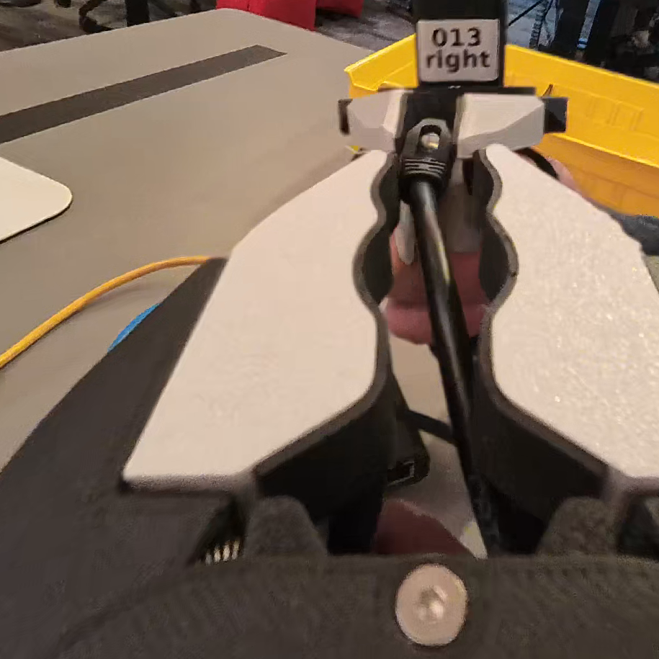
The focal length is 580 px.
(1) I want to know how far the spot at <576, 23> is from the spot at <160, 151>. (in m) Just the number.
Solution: 1.550
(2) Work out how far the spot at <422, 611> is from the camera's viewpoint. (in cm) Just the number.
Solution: 5.7
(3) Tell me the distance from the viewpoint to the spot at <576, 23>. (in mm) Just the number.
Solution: 1522
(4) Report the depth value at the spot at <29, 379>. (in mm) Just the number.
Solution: 343
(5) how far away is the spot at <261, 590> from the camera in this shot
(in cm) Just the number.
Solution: 5.8
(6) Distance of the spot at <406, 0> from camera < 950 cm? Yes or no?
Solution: yes
